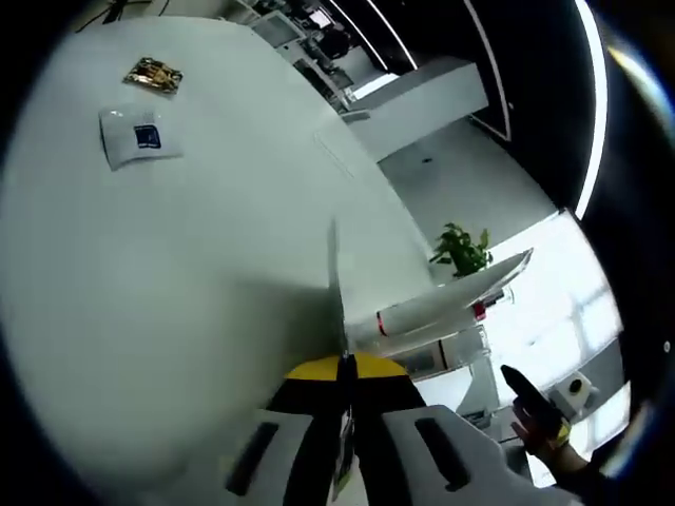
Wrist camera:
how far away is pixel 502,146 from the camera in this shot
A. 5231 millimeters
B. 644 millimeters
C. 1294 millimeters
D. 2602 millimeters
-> D.
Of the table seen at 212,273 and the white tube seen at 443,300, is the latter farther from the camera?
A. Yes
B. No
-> A.
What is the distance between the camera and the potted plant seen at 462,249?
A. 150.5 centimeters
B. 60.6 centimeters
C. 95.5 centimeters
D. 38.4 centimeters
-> C.
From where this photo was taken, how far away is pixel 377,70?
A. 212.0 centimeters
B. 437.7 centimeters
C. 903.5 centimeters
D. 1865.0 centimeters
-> B.
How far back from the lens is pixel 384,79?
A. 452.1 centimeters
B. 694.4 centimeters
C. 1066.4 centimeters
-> A.
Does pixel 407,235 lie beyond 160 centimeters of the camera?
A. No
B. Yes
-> A.
